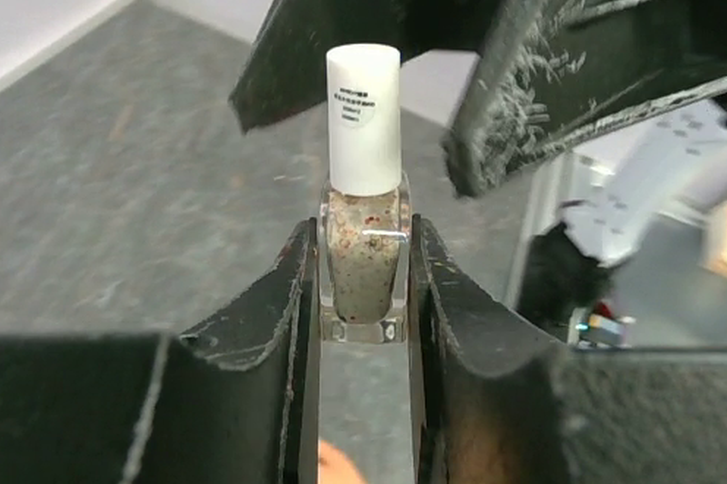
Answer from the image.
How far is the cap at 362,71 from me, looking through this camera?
11.6 cm.

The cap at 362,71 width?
1.5 cm.

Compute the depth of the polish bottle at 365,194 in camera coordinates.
12.5 cm.

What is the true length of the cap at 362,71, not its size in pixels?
3.2 cm.

